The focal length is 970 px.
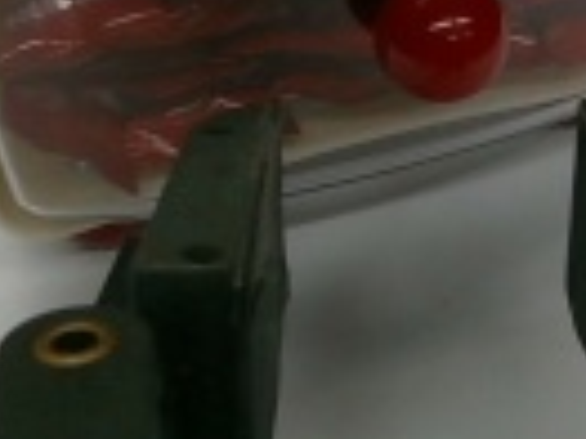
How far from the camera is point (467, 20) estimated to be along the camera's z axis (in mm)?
118

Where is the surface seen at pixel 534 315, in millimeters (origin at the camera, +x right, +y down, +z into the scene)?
(40, 16, 162)

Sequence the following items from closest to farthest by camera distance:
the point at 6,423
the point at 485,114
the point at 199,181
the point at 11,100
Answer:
the point at 6,423 → the point at 199,181 → the point at 11,100 → the point at 485,114

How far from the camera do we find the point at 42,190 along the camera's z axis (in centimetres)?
14.7

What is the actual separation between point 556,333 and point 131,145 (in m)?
0.07

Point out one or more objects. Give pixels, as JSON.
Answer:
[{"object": "clear drawer", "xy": [301, 51]}]

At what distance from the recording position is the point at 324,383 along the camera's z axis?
0.16 meters

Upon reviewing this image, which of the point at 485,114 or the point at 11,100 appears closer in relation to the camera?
the point at 11,100

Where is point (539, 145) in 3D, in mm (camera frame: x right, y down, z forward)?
(48, -15, 188)

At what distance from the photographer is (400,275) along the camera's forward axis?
6.67 inches

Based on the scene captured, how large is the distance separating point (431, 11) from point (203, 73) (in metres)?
0.04

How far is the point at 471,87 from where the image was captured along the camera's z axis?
12.4 cm

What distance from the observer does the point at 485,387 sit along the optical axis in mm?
154

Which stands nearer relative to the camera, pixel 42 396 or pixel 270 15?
pixel 42 396

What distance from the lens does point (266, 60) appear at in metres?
0.14

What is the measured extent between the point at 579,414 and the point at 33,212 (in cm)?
8.9

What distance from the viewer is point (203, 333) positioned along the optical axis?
0.244ft
